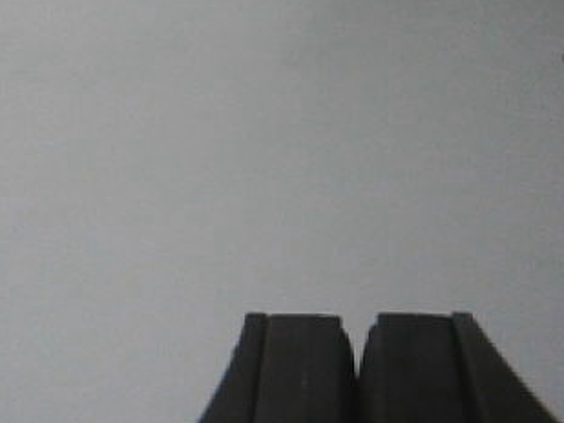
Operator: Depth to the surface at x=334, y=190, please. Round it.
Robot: 1.8 m
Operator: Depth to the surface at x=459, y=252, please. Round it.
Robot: 1.6 m
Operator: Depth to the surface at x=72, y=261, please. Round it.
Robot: 1.7 m
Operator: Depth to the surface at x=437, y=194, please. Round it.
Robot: 1.8 m
